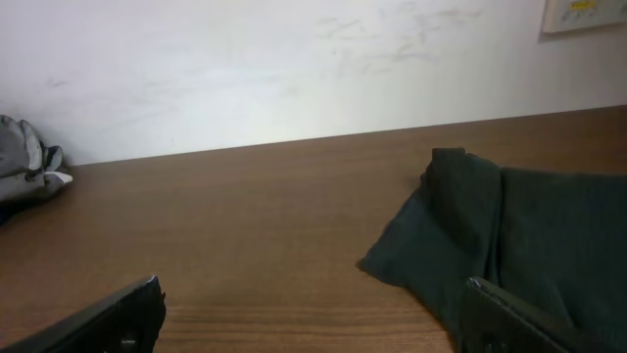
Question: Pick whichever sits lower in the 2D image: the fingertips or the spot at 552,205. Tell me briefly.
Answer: The fingertips are lower in the 2D image.

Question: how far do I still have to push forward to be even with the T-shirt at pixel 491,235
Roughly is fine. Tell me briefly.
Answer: Roughly 188 mm.

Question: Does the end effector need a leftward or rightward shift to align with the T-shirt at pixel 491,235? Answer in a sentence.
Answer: I'd say right.

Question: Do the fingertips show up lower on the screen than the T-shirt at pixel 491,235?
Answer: Yes.

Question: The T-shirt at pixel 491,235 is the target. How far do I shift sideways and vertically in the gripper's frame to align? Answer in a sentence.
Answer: The gripper should go 177 mm to the right and 112 mm down.

